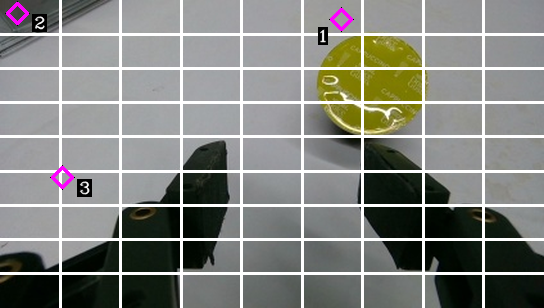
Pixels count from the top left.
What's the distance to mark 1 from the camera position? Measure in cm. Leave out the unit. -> 25.1
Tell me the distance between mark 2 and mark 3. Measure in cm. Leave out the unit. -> 17.6
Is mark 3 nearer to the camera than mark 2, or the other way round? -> mark 3
